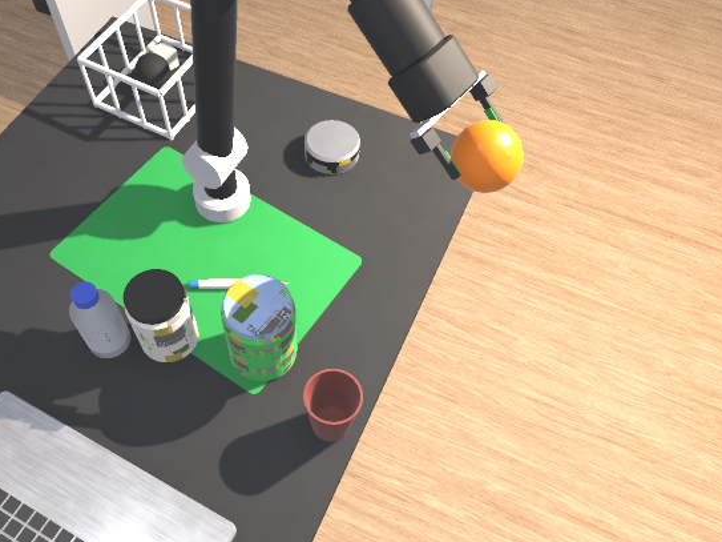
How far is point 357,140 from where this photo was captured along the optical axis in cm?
103.0

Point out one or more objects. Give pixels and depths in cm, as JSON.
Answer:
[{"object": "cube", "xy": [166, 53], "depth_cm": 111.1}, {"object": "jar", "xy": [161, 314], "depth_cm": 75.7}, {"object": "can", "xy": [331, 147], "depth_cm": 101.9}]

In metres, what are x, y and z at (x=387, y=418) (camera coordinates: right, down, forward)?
(0.070, 0.393, 1.787)

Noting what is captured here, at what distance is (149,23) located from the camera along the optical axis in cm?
224.6

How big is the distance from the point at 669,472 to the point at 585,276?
23.55 inches

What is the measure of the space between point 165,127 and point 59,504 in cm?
59.6

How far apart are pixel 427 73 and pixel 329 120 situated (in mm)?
441

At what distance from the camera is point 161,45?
3.677ft

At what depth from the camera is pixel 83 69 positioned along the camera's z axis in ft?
3.338

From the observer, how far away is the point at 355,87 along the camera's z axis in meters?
2.447

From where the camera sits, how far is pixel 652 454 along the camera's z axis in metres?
1.788

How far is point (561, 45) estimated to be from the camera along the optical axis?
2.627 m

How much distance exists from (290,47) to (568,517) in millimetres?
1847

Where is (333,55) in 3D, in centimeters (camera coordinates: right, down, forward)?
(-10.6, -79.3, 252.9)

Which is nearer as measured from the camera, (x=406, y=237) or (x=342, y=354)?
(x=342, y=354)

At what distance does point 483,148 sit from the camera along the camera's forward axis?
2.134 ft
